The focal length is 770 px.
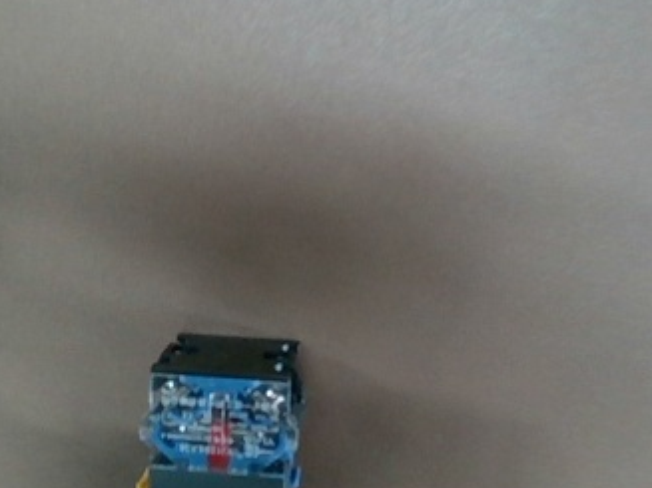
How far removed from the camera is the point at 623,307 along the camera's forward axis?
195 millimetres

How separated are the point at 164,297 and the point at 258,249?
2.8 centimetres

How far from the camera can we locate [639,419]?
0.201 meters

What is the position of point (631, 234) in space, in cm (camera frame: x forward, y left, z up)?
(19.0, -7.5, 0.2)

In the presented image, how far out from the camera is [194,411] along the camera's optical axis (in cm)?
17.6

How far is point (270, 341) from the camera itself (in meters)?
0.198

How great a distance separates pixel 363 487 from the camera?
0.686ft

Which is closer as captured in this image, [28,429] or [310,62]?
[310,62]

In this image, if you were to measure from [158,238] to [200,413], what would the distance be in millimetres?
47

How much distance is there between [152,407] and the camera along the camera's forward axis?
177 millimetres

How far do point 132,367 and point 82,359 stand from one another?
1.3 centimetres

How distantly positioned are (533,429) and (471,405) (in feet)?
0.058

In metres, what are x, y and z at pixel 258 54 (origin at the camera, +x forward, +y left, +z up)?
(0.183, 0.016, 0.045)

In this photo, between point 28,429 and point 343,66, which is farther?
point 28,429

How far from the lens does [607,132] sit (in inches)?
7.27

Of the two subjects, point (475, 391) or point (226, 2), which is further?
point (475, 391)

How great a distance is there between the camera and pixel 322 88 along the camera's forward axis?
0.606 ft

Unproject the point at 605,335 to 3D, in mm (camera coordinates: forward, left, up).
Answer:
(196, -71, -23)

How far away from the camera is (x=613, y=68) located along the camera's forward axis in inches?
7.14

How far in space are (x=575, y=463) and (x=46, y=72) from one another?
0.552 ft

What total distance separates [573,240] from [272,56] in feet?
0.281
